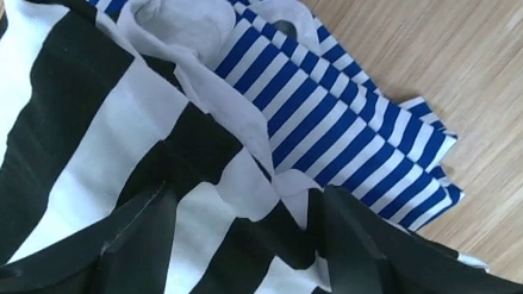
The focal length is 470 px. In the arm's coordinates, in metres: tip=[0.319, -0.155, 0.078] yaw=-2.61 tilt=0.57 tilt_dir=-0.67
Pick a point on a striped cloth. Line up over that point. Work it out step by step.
Striped cloth: at (336, 131)
Spot straight below the gripper: (245, 196)
Error right in the picture ≈ 0.025 m
Error up in the picture ≈ 0.011 m
Picture right, in the arm's axes = (cos(yaw), sin(yaw)) = (cos(-2.61), sin(-2.61)) = (-0.862, -0.507)
Picture up, in the arm's axes = (-sin(yaw), cos(yaw)) = (0.507, -0.862)
Move = error right · picture right + error up · picture up = 0.025 · (-0.862, -0.507) + 0.011 · (0.507, -0.862) = (-0.016, -0.022) m
New position = tip + move = (0.319, -0.155) + (-0.016, -0.022) = (0.303, -0.177) m
Length of the move = √((-0.016)² + (-0.022)²) = 0.027 m
Already lined up (within 0.02 m)? 0.027 ≥ 0.02, so no
